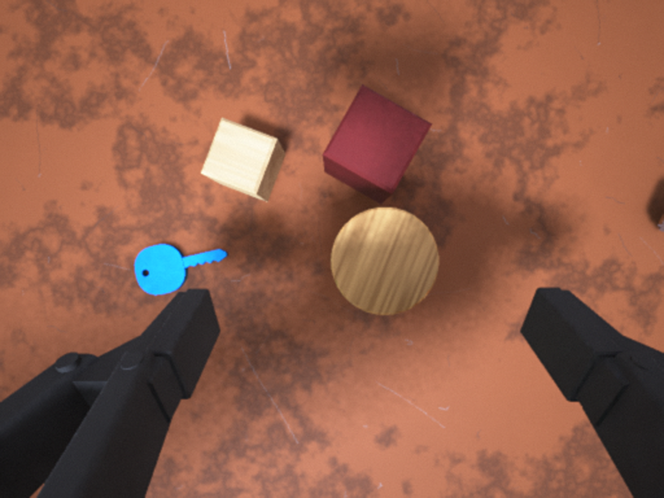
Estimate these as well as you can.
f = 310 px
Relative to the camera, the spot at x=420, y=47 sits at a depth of 16.4 cm.
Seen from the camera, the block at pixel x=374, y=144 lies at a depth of 13.0 cm.
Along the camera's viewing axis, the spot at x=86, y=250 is 16.6 cm out.
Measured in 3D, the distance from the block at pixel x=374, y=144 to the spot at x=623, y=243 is 14.7 cm.
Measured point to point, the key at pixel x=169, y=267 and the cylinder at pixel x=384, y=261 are 11.7 cm apart.
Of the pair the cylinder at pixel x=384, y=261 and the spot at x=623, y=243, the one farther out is the spot at x=623, y=243.
